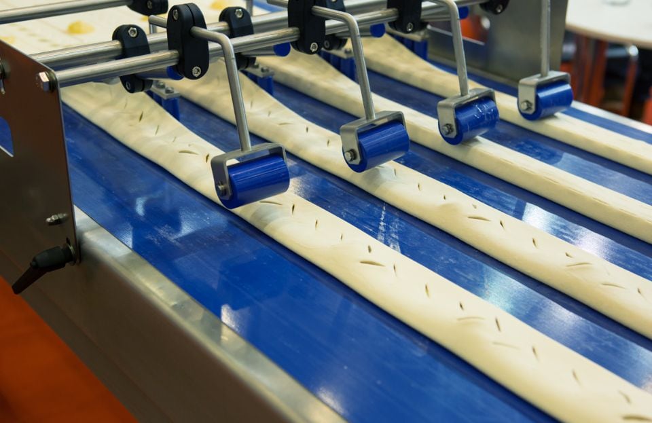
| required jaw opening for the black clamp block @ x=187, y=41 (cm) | 3.9 |
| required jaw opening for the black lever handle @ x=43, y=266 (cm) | 2.1 |
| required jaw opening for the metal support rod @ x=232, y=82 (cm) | 1.0 |
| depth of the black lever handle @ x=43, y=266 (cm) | 111.8 |
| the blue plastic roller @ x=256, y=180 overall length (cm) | 7.3 |
